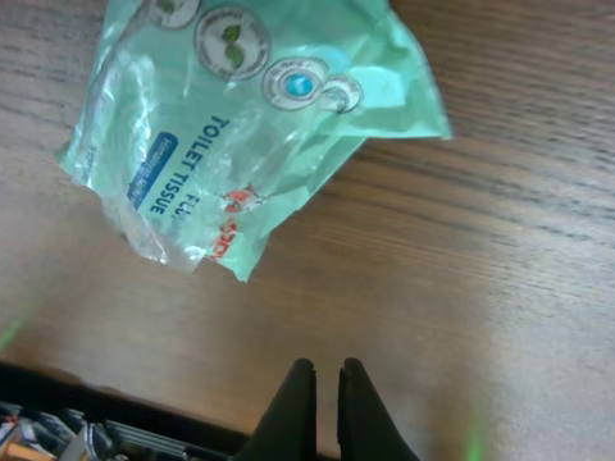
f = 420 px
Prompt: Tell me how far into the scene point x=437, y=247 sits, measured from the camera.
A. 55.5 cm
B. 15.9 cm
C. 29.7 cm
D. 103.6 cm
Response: B

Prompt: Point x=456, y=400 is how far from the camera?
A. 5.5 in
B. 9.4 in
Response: B

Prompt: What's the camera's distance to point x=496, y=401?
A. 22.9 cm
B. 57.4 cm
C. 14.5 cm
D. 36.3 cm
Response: A

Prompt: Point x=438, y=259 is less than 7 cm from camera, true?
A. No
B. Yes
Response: A

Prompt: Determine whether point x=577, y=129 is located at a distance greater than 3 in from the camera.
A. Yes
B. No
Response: A

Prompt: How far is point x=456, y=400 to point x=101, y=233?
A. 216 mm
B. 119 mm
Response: A

